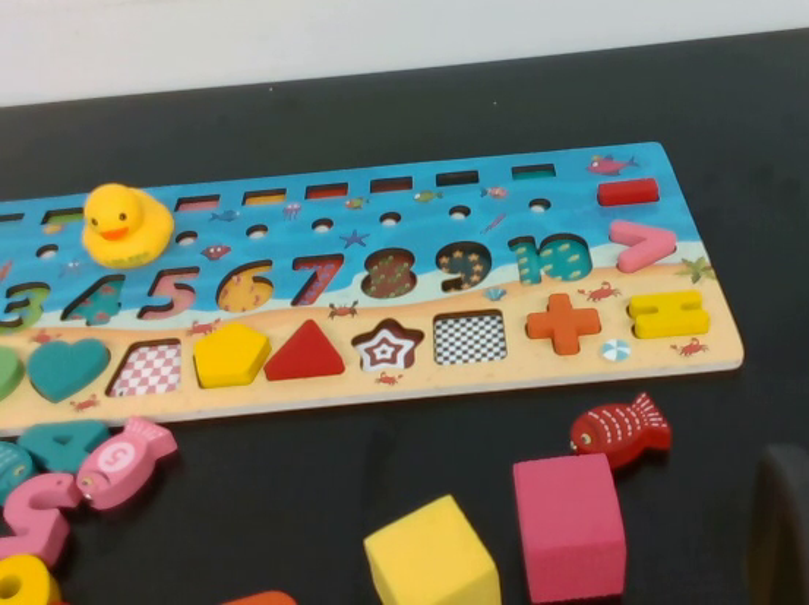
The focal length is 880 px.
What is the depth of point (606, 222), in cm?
52.1
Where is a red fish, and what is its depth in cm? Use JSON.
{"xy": [619, 430], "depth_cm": 40.4}
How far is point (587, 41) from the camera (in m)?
0.672
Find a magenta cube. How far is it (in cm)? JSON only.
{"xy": [571, 525], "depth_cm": 33.7}
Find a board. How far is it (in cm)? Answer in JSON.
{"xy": [688, 344], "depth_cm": 44.8}
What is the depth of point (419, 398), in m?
0.436
